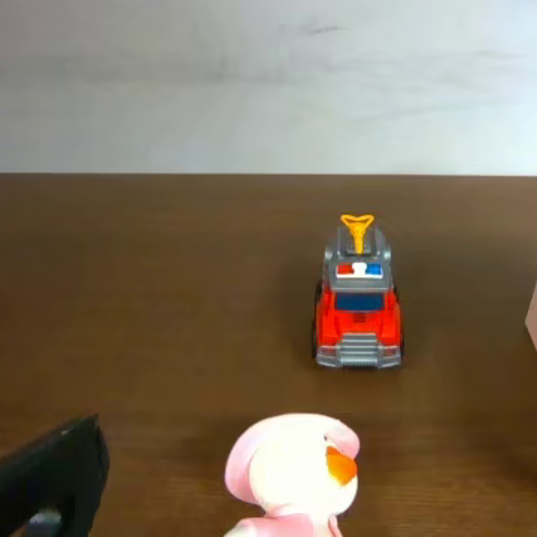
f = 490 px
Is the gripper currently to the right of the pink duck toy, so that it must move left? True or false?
True
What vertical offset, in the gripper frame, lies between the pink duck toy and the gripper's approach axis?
0.113 m down in the wrist view.
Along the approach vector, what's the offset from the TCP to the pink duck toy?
The pink duck toy is 0.094 m ahead.
